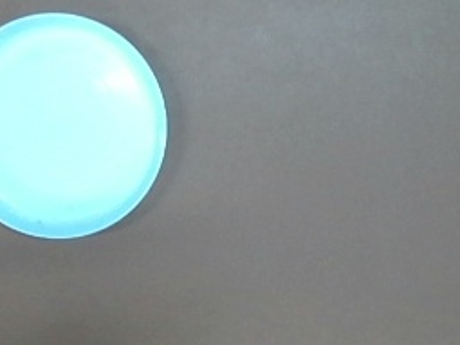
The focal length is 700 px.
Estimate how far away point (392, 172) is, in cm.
59.8
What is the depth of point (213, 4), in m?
0.57
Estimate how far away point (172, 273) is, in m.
0.62
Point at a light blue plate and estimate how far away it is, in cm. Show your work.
Location: (56, 112)
Opposite edges: (56, 15), (56, 237)
Size in the image = 237 - 15 = 222 px
Actual size ≈ 18.5 cm
Depth = focal length × actual size / size in the image = 700 × 18.5 / 222 = 58.3 cm
